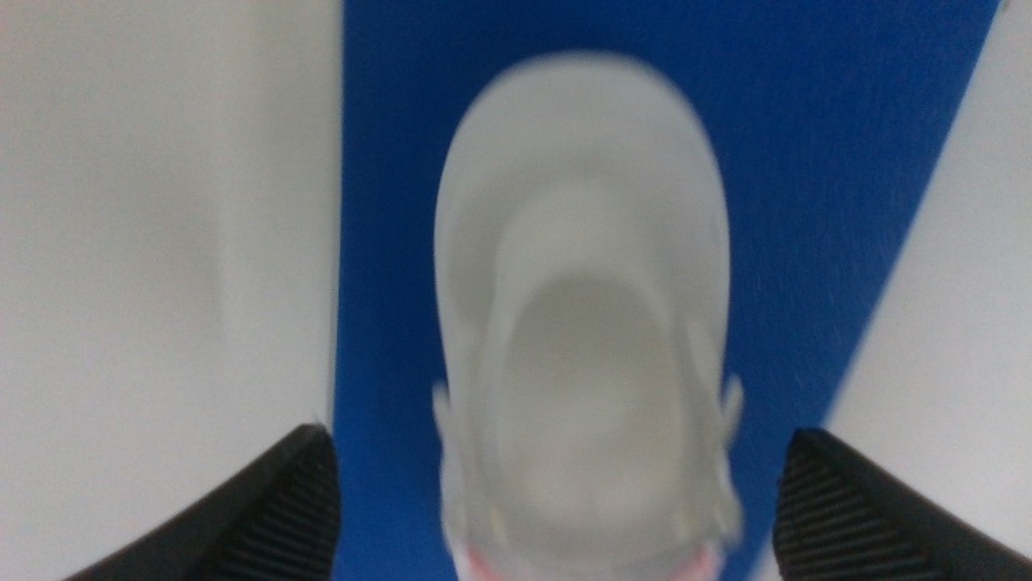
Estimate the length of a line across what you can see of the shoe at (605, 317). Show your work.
True span ≈ 5.4 cm
Edges: (439, 317), (726, 317)
Span in pixels = 726 - 439 = 287 px
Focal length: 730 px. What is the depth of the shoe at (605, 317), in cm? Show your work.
Depth = focal length · true span / span in pixels = 730 · 5.4 / 287 = 13.7 cm
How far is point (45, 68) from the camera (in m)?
0.12
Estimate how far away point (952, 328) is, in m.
0.14
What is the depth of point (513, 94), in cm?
12.3
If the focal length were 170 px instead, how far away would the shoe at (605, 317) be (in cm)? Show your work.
Depth = focal length · true span / span in pixels = 170 · 5.4 / 287 = 3.2 cm
